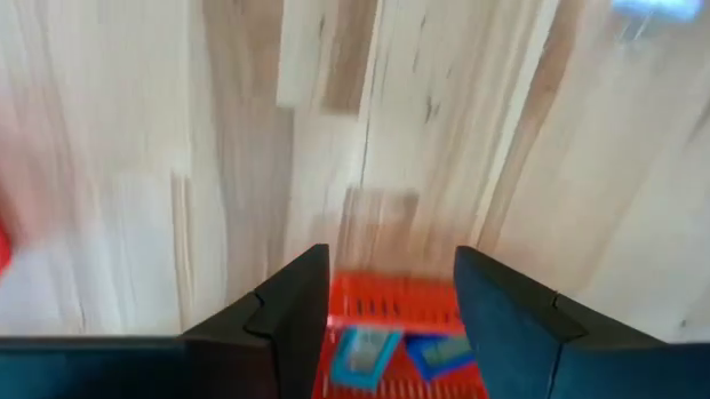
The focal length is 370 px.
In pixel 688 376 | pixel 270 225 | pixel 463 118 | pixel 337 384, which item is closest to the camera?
pixel 688 376

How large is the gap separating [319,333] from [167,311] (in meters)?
0.202

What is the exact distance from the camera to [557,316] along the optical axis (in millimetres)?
65

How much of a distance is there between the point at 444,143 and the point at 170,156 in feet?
0.496

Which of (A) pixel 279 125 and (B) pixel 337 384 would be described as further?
(B) pixel 337 384

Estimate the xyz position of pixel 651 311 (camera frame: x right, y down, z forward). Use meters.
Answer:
(0.216, 0.082, 0.263)

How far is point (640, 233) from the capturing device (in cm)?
23.6

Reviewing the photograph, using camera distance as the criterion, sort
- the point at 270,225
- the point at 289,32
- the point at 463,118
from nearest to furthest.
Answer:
the point at 289,32
the point at 463,118
the point at 270,225

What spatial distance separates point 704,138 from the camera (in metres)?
0.210

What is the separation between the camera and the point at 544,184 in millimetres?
219

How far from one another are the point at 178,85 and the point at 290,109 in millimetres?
57

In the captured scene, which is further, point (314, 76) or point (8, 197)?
point (8, 197)

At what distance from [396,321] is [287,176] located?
0.099 meters

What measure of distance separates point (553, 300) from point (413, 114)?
0.144 metres

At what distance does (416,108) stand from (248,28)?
0.093 m

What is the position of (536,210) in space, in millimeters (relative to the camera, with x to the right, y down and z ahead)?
(112, 7, 226)

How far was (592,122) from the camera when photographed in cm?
20.4

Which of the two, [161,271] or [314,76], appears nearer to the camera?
[314,76]

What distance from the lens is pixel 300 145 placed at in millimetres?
204

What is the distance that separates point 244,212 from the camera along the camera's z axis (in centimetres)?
22.0

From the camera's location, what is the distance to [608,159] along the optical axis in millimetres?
214

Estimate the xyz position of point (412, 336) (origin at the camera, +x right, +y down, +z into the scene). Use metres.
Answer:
(0.039, 0.095, 0.253)

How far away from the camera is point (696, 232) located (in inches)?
9.31
